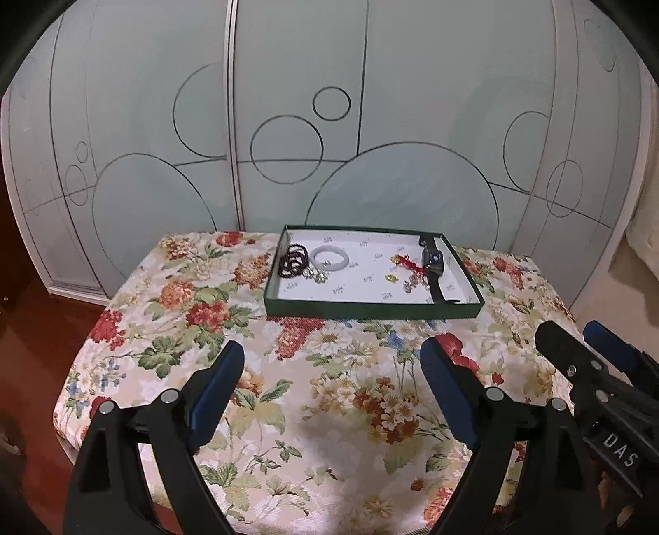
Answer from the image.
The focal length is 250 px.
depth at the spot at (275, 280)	0.390 meters
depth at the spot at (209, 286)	0.384 meters
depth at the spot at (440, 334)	0.334 meters
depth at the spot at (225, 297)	0.364 meters
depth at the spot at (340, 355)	0.304 meters
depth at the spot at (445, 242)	0.475 meters
